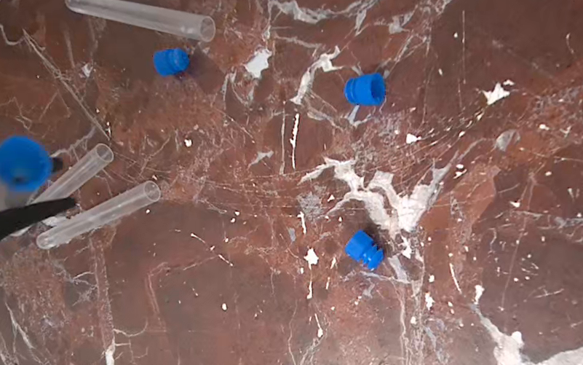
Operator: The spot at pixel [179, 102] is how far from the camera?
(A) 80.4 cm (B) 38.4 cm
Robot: (B) 38.4 cm
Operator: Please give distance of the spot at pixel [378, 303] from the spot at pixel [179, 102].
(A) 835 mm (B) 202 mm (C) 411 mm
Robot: (B) 202 mm
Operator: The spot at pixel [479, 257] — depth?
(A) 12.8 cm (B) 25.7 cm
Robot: (B) 25.7 cm
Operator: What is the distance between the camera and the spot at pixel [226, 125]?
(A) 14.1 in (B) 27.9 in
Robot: (A) 14.1 in
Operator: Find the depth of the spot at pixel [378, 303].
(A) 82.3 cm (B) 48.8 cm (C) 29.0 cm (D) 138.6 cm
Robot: (C) 29.0 cm
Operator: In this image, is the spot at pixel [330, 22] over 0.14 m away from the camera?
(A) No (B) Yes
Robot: (B) Yes
